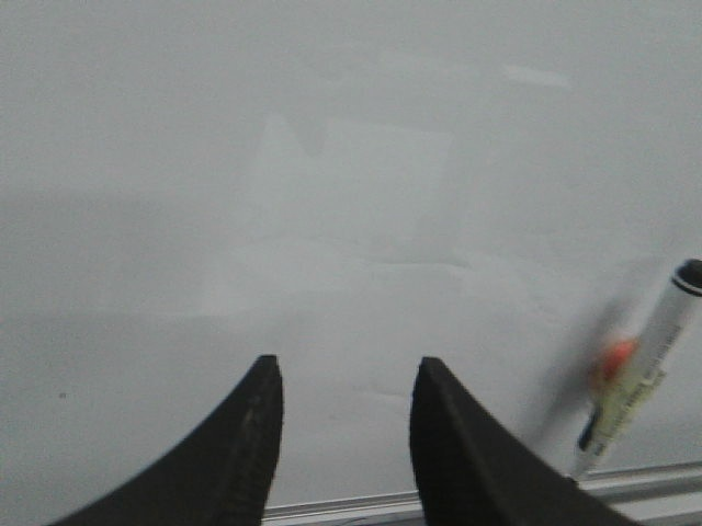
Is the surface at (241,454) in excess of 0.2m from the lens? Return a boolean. false
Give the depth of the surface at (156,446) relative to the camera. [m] 0.216m
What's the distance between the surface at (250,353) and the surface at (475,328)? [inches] 3.7in
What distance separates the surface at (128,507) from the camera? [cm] 6.3cm
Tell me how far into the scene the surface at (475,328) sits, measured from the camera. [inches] 9.1in
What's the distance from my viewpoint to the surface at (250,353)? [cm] 20.9cm
